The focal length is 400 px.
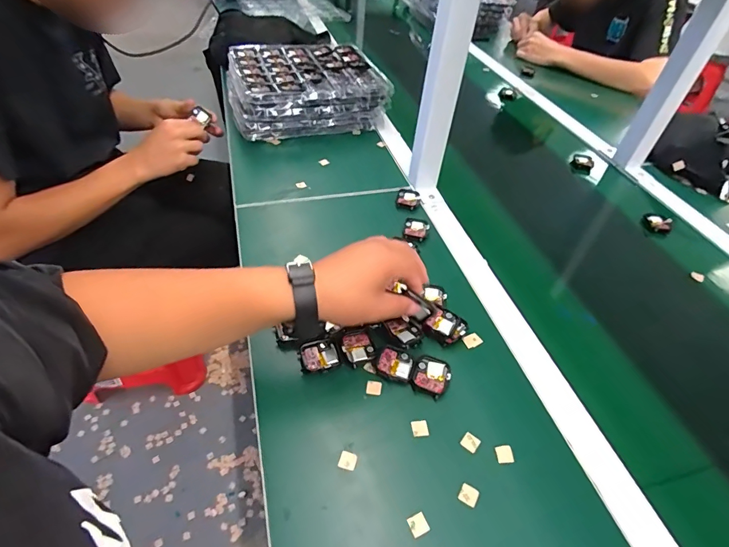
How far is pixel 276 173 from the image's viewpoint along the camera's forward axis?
0.765m

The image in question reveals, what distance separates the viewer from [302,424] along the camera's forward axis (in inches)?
16.01

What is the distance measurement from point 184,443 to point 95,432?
0.781ft

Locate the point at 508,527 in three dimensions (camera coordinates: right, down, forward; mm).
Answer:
(126, 222, 352)

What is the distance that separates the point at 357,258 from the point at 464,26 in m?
0.373

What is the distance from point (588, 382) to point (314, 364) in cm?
102.4

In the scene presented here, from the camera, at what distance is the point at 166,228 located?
2.707ft

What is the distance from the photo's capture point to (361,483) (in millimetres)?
373

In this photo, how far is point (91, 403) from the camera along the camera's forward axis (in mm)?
1124

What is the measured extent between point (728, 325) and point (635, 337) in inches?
7.79

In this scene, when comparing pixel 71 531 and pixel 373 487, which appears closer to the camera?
pixel 71 531

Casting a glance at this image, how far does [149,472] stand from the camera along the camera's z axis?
1029 mm

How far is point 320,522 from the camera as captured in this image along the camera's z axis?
34.7cm

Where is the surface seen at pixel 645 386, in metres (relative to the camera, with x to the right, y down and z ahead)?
(0.738, 0.296, 1.057)

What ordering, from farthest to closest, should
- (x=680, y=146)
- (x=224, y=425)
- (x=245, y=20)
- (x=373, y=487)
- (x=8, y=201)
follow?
(x=224, y=425), (x=245, y=20), (x=680, y=146), (x=8, y=201), (x=373, y=487)

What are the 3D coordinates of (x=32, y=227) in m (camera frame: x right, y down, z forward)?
(-0.532, -0.074, 0.652)

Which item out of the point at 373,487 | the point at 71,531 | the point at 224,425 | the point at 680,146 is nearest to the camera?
the point at 71,531

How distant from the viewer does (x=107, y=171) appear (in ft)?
2.219

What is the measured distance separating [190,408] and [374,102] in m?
0.950

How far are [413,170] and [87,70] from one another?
0.651 m

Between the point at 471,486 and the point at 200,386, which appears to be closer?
the point at 471,486

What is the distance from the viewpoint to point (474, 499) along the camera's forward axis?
0.366m

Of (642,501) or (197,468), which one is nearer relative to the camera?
(642,501)
